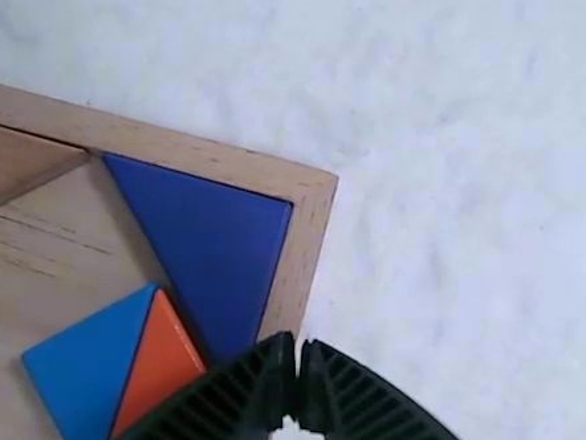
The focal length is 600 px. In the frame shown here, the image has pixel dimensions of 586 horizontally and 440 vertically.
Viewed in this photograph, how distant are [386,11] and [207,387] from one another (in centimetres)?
11.2

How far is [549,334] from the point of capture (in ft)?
0.50

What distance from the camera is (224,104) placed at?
0.518ft

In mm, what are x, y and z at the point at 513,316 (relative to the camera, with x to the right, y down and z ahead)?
(57, 25, 152)

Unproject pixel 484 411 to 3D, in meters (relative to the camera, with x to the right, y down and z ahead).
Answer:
(0.049, 0.049, 0.147)

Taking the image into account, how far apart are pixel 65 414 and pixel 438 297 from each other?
9.2cm

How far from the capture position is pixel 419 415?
9.8 centimetres

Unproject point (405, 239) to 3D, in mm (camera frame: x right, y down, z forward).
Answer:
(29, 5, 154)

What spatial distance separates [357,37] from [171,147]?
0.192ft

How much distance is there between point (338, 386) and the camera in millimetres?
108

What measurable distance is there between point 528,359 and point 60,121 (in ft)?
0.43

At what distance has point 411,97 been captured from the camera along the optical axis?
16.1cm

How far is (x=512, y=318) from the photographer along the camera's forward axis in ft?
0.50

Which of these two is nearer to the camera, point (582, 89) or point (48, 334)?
point (48, 334)

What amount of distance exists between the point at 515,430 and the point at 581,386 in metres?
0.02

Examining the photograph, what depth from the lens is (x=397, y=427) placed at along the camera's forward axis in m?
0.10

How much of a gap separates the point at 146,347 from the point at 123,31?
0.08 m

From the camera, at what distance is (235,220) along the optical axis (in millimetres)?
143

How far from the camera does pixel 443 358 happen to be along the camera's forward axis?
14.9cm
